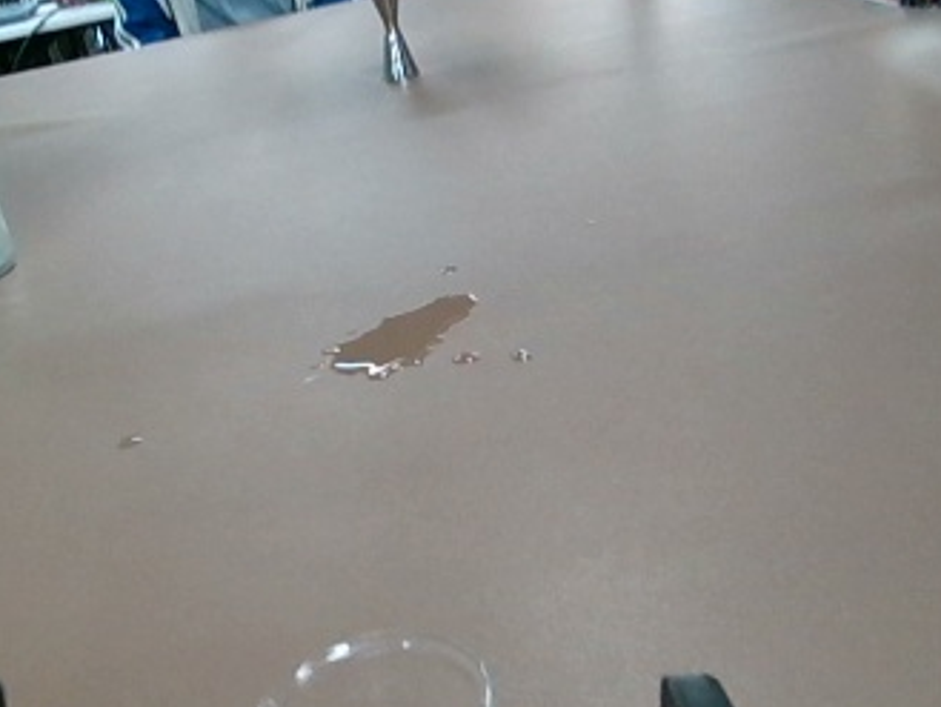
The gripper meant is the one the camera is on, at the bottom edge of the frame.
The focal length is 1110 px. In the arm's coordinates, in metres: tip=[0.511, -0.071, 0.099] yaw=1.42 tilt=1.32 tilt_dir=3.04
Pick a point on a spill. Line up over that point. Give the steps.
Spill: pixel (401, 339)
Spot straight below the gripper: below the picture
Offset right in the picture ≈ -0.009 m
Offset up in the picture ≈ 0.368 m
Picture right, in the arm's axes = (cos(yaw), sin(yaw)) = (cos(1.42), sin(1.42)) = (0.150, 0.989)
Picture up, in the arm's axes = (-sin(yaw), cos(yaw)) = (-0.989, 0.150)
Move = offset right × picture right + offset up × picture up = -0.009 × (0.150, 0.989) + 0.368 × (-0.989, 0.150) = (-0.365, 0.046) m
New position = tip + move = (0.511, -0.071) + (-0.365, 0.046) = (0.146, -0.025) m
Distance to move = √((-0.365)² + 0.046²) = 0.368 m
Lined up before moving (within 0.02 m)? 0.368 ≥ 0.02, so no
